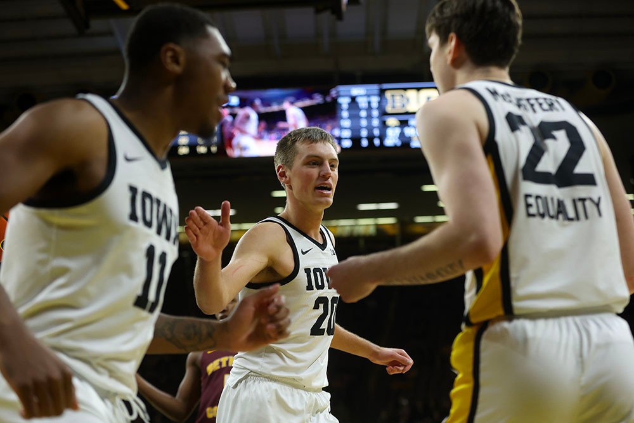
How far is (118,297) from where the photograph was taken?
2072mm

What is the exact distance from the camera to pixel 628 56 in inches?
481

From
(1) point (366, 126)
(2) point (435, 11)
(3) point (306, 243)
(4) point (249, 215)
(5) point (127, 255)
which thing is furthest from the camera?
(4) point (249, 215)

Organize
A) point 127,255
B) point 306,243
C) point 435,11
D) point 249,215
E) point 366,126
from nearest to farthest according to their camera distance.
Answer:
point 127,255, point 435,11, point 306,243, point 366,126, point 249,215

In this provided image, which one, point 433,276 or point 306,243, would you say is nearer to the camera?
point 433,276

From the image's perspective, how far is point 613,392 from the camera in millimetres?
2230

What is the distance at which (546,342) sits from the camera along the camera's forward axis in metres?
2.22

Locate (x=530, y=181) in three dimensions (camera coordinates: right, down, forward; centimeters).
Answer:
(76, -11, 234)

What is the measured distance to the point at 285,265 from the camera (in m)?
3.86

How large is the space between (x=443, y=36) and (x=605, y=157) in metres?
0.82

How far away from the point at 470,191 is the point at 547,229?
15.6 inches

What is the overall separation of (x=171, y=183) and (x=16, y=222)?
0.56 metres

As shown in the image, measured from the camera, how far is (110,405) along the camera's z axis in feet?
6.97

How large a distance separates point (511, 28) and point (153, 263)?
1643 millimetres

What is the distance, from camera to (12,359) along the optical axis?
172 centimetres

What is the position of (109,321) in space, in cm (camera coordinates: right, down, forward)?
(-65, 35, 207)

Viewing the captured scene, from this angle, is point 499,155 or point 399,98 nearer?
point 499,155

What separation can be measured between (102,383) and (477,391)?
4.16ft

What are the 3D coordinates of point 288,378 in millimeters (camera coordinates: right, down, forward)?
(-165, 960, 3756)

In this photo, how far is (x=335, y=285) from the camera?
237 cm

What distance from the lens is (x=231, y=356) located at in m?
5.14

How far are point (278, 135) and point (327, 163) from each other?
684 centimetres

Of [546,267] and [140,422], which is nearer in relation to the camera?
[546,267]
